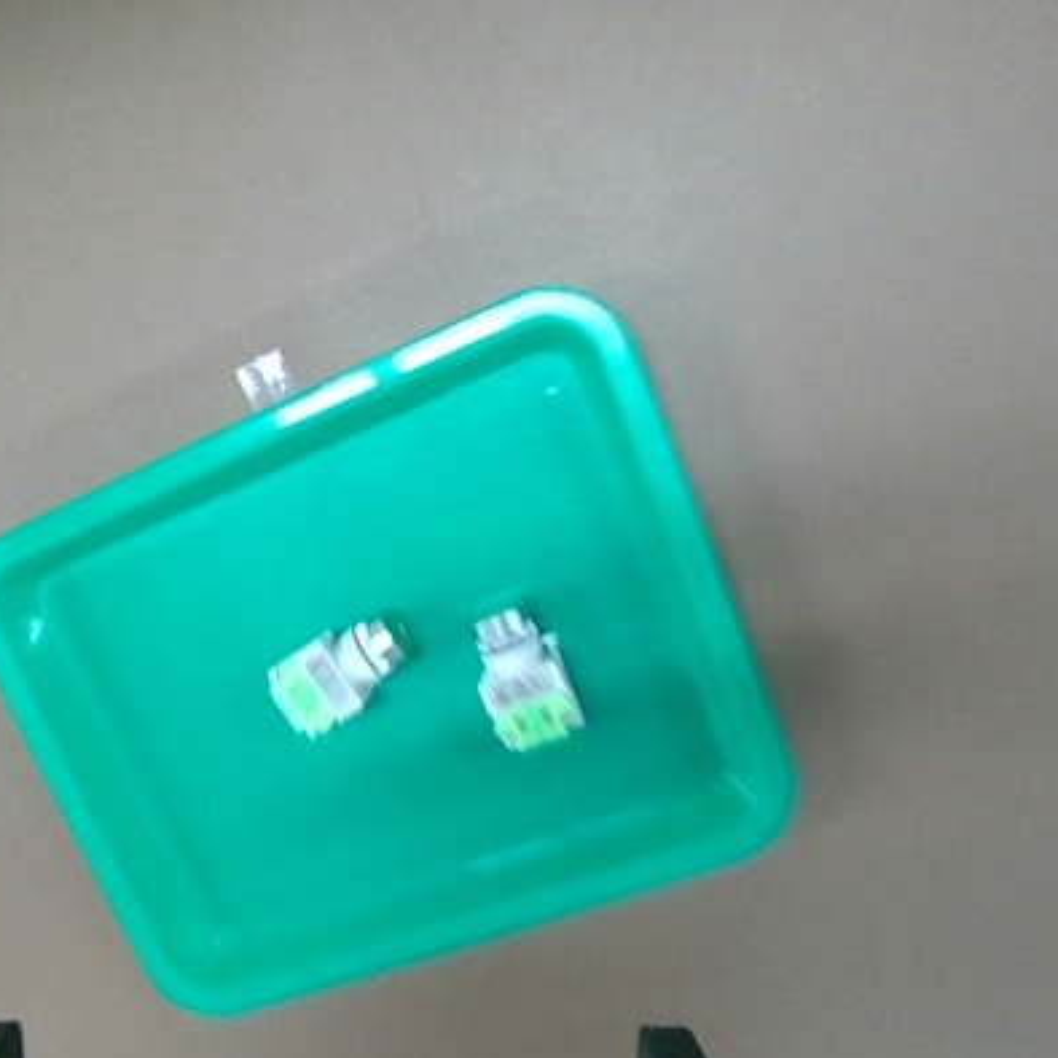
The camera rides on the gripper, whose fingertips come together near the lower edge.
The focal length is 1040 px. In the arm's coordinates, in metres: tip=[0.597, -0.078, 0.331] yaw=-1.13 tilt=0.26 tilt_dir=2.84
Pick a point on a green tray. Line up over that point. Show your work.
Green tray: pixel (479, 471)
Going straight down, the gripper lands at: (503, 593)
Gap right in the image ≈ -0.011 m
Gap up in the image ≈ 0.056 m
Image right, in the arm's axes = (cos(yaw), sin(yaw)) = (cos(-1.13), sin(-1.13)) = (0.427, -0.904)
Image up, in the arm's axes = (-sin(yaw), cos(yaw)) = (0.904, 0.427)
Move = gap right * image right + gap up * image up = -0.011 * (0.427, -0.904) + 0.056 * (0.904, 0.427) = (0.046, 0.034) m
New position = tip + move = (0.597, -0.078) + (0.046, 0.034) = (0.643, -0.044) m
Distance to move = sqrt(0.046^2 + 0.034^2) = 0.057 m
Already lined up (within 0.02 m)? 0.057 >= 0.02, so no
